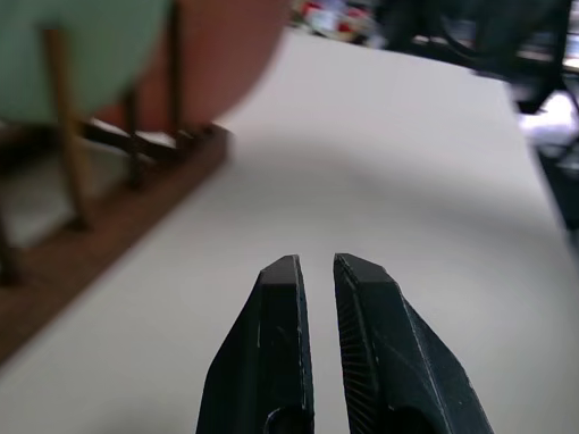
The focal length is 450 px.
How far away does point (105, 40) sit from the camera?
0.157 meters

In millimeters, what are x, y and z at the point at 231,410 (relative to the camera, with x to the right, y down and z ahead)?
(-8, 27, 60)

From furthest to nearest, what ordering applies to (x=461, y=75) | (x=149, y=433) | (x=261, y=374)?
(x=461, y=75)
(x=149, y=433)
(x=261, y=374)

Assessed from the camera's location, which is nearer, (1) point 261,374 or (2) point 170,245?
(1) point 261,374

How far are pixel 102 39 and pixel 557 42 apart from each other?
61.12 inches

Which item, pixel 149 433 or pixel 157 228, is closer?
pixel 149 433

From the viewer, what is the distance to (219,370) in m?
0.067

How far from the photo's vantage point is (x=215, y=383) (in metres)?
0.065

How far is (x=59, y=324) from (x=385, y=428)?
0.146m

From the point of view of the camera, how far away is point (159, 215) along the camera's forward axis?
22.6cm

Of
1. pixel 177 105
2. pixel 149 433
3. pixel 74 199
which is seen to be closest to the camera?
pixel 149 433

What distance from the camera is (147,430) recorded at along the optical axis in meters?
0.135

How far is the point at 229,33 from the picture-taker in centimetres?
22.3

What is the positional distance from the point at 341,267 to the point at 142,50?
118 mm

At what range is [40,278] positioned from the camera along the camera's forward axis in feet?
0.530

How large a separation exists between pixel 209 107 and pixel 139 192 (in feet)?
0.223

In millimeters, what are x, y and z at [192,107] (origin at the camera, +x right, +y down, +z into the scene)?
(-54, -62, 252)

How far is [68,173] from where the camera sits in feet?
0.597

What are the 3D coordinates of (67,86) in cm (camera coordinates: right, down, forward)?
(-8.2, -4.8, 16.4)

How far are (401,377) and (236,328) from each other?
2.7 cm

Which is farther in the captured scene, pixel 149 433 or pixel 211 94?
pixel 211 94

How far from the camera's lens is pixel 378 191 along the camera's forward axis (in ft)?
0.935
